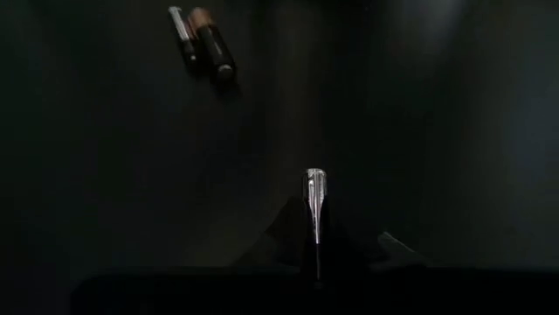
distance from the surface at (491, 136) to the slim silver cylindrical battery near (316, 203) is roughly 10.9 cm
The estimated depth of the surface at (500, 50) from the camera is 17.9 cm.
The z-distance from the camera to the slim silver cylindrical battery near (316, 203) is 9.7 cm.
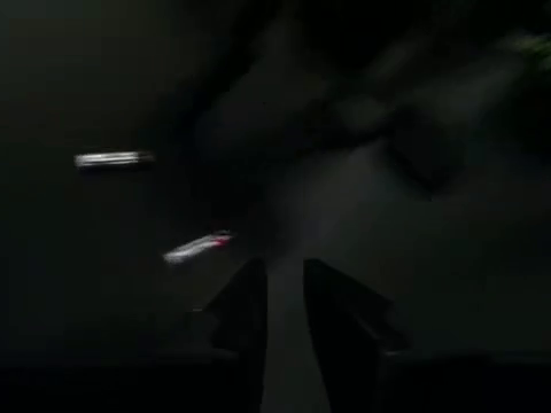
distance from the silver battery near (114, 160) to the red-tipped battery near (196, 247) is roughly 7.8 cm
The estimated depth of the red-tipped battery near (196, 247) from the camera is 22.9 cm.
The z-distance from the camera to the surface at (227, 181) is 25.7 cm.
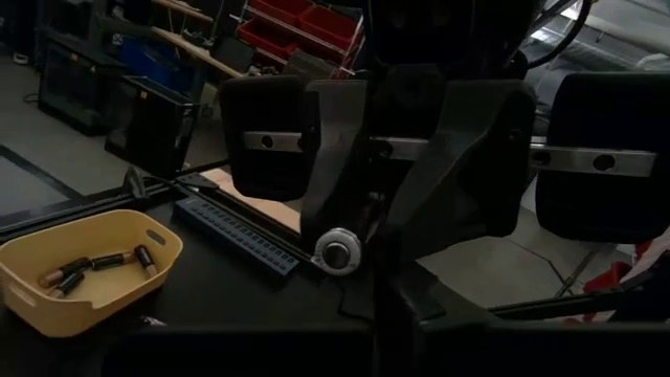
distance from the battery near (144, 259) to the surface at (26, 337) is roughly 13.2 cm
The estimated depth of the yellow bin near (73, 266) from the camera is 37.5 cm.
The z-distance from the camera to the battery near (144, 259) is 42.3 cm.
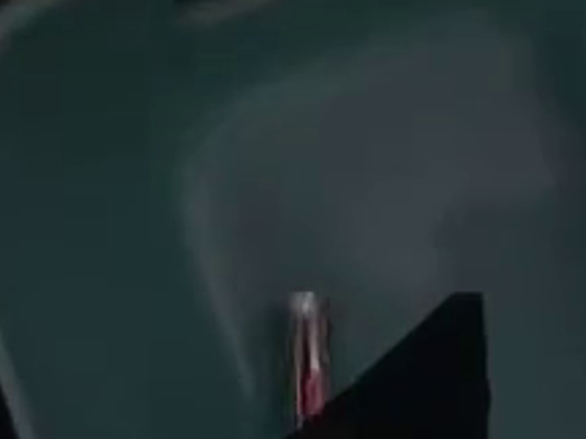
distance from the teal bin near (94, 91) to the surface at (205, 287) is roughly 4.7 cm
The estimated depth of the surface at (107, 366) from the camera is 15.9 cm.
The z-distance from the camera to the teal bin near (94, 91) is 16.3 cm.
